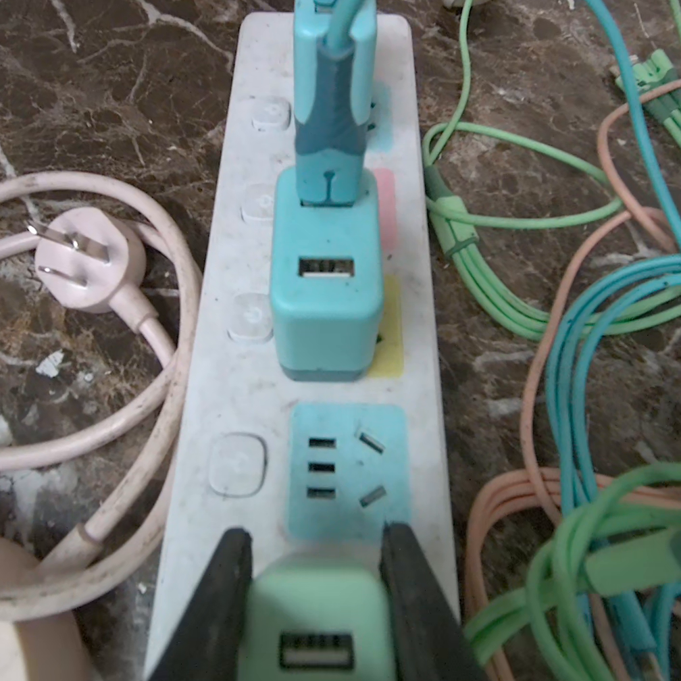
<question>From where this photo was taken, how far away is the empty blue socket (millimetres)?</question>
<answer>127 mm</answer>
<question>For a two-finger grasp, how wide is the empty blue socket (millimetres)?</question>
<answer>33 mm</answer>
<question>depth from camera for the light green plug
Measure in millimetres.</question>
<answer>75 mm</answer>
